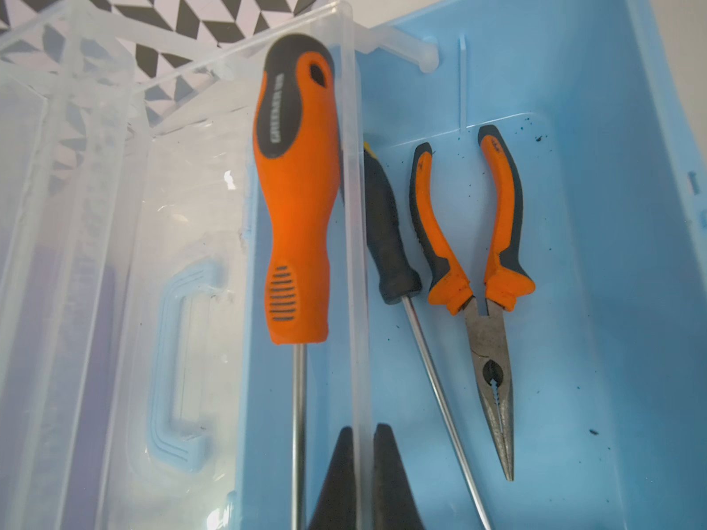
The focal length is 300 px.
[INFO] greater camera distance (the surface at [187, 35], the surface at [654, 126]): the surface at [187, 35]
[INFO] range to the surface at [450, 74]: 7.0 in
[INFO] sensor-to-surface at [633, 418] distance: 5.4 in
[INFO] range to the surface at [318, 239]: 4.1 in
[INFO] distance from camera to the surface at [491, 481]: 5.9 in
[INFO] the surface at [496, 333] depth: 6.3 in
